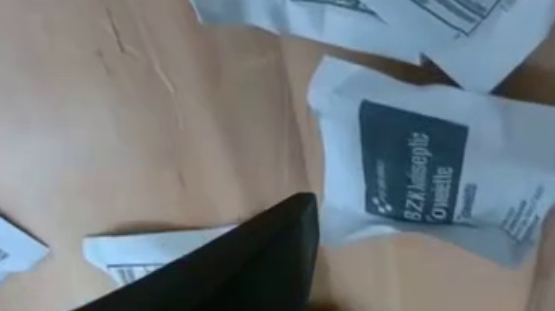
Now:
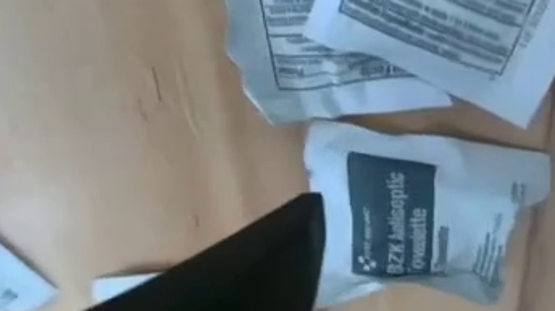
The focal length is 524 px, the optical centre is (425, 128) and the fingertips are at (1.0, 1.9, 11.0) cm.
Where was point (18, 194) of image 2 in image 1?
out of view
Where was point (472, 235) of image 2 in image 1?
[505, 198]
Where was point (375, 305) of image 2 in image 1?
[385, 258]
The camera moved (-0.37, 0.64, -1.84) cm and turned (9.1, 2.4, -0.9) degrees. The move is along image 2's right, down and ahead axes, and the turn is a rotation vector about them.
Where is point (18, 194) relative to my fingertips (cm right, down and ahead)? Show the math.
In image 1: out of view, so can't triangulate
Depth by eye ≈ 13.8 cm
Right of the camera ≈ -10.9 cm
Down from the camera ≈ 1.7 cm
From the fingertips = (right, down, depth) - fingertips = (-10.9, 1.7, 13.8) - (1.0, 1.9, 11.0) = (-11.9, -0.2, 2.8) cm
Would the fingertips close on that exact spot? no
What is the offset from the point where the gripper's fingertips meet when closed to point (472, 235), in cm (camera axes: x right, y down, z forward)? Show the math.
In image 1: (505, 198)
Lens distortion: small
With the camera's turn undone = (505, 198) rotated by (-9.1, -2.4, 0.9) degrees = (483, 286)
Shift in y = 286 - 235 = 51 px
Pixels from centre = 286 - 128 = 158 px
Depth = (focal length · move down - pixels from centre · move ahead) / shift = (524 · 0.64 - 158 · (-1.84)) / 51 = (335.36 - (-290.72)) / 51 = 626.08 / 51 = 12.3 cm
Right of the camera = (x - centre x) · depth / focal length = (472 - 425) · 12.3 / 524 = 1.1 cm
Down from the camera = (y - centre y) · depth / focal length = (235 - 128) · 12.3 / 524 = 2.5 cm
From the fingertips = (right, down, depth) - fingertips = (1.1, 2.5, 12.3) - (1.0, 1.9, 11.0) = (0.1, 0.6, 1.3) cm
Would the fingertips close on that exact spot? maybe
